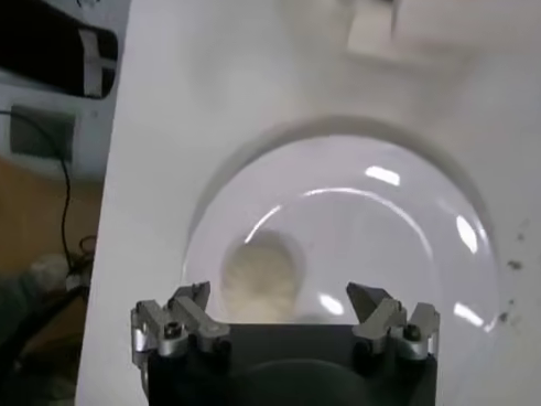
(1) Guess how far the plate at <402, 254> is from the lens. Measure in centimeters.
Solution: Around 38 cm.
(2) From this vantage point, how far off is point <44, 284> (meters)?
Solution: 1.07 m or so.
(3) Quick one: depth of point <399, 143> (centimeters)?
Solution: Looks like 38 cm.
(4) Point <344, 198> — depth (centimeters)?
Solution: The depth is 37 cm.
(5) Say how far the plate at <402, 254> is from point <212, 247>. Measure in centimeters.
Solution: Estimated: 20 cm.
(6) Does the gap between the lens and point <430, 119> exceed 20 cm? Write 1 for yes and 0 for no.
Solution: 1
